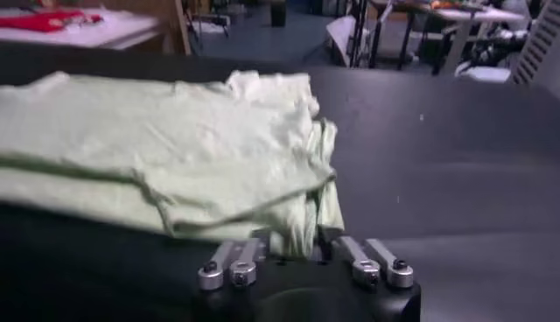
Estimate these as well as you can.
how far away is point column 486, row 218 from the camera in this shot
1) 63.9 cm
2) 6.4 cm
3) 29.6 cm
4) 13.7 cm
3
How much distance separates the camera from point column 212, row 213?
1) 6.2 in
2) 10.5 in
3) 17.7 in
2
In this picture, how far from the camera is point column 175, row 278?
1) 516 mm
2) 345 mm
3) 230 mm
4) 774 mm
3
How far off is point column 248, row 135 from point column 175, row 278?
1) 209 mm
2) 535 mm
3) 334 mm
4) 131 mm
1
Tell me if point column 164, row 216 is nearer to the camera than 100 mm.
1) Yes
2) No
2
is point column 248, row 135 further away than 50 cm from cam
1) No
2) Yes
1
